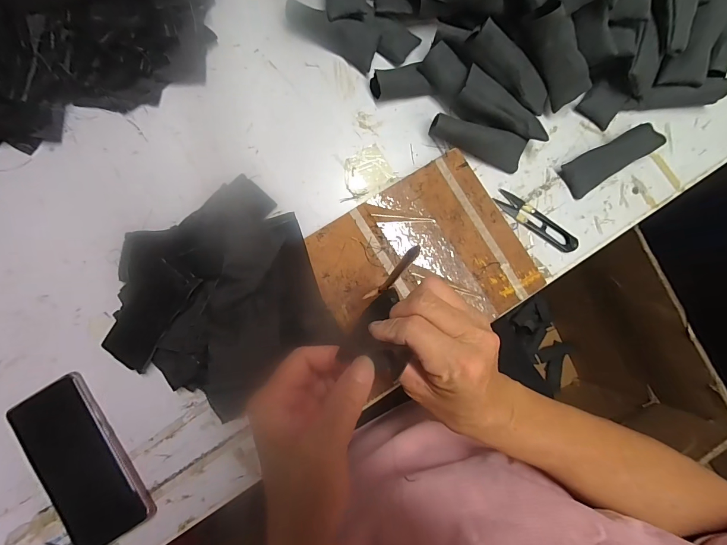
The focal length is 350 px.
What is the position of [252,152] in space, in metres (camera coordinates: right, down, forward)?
(-0.122, -0.132, 0.382)

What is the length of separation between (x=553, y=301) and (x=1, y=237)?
1.16m

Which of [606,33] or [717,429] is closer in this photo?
[606,33]

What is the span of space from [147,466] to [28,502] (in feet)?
0.37

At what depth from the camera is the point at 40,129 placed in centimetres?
35.8

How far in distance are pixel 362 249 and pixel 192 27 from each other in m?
0.30

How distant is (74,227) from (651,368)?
42.47 inches

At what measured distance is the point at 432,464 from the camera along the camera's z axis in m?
0.28

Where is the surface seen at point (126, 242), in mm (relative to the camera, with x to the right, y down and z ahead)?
(-249, -31, 364)

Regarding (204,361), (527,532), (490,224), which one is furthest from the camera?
(490,224)

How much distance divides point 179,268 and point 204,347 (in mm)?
80

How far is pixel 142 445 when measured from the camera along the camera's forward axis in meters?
0.35

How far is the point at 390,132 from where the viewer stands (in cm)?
39.2

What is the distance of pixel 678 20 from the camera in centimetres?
33.9

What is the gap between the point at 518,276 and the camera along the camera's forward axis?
0.37m

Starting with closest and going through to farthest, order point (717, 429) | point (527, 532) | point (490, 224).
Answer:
point (527, 532) → point (490, 224) → point (717, 429)

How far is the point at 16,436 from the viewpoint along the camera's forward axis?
338 mm

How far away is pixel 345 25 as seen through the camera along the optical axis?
37.9 centimetres

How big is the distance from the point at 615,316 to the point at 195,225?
915 mm

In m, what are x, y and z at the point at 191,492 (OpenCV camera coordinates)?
(-0.172, 0.220, 0.348)

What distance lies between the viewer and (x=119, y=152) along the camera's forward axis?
38.0cm

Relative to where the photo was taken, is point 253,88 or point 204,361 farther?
point 253,88

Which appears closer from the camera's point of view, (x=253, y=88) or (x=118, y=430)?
(x=118, y=430)
